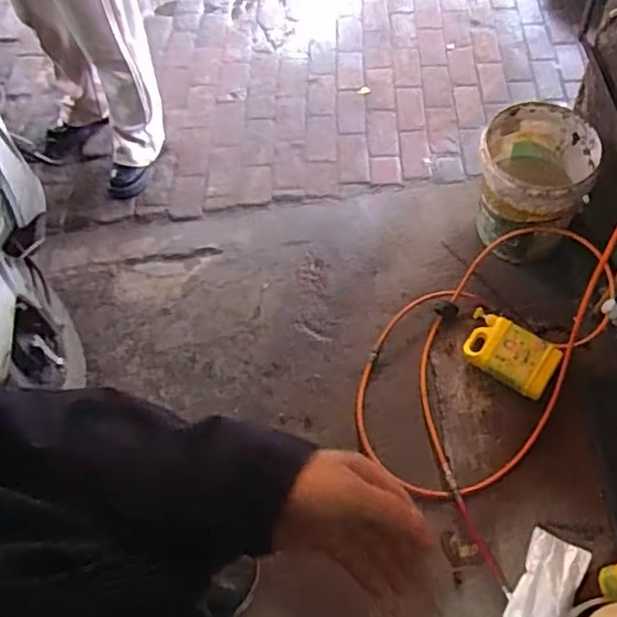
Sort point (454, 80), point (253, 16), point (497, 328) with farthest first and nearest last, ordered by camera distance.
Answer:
point (253, 16) > point (454, 80) > point (497, 328)

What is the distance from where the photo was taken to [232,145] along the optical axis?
200.5 centimetres

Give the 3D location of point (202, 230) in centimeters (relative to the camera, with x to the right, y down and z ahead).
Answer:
(-28.8, -23.3, 186.9)

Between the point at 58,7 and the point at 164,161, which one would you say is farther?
the point at 164,161

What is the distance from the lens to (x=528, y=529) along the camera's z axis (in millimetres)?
1335

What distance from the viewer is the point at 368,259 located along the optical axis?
5.699 feet

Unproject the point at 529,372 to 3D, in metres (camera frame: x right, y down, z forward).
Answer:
(0.540, 0.154, 1.437)

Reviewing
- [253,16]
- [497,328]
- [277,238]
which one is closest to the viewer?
[497,328]

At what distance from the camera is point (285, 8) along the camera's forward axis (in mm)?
2294

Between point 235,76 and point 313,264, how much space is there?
82.9 centimetres

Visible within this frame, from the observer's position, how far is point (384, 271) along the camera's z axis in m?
1.705

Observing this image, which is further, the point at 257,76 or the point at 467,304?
the point at 257,76

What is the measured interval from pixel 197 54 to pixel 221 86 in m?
0.191

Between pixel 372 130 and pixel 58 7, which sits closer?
pixel 58 7

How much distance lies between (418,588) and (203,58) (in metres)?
1.824

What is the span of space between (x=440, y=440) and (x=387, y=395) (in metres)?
0.179

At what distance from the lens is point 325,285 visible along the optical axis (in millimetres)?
1718

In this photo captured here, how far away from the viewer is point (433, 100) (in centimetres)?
197.7

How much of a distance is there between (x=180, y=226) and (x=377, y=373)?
74.5cm

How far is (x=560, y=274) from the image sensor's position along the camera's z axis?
1.525m

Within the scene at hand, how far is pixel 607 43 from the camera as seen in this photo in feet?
4.472

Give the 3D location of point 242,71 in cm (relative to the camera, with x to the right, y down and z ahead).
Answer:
(-21.5, -83.2, 218.2)

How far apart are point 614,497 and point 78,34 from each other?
1.739m
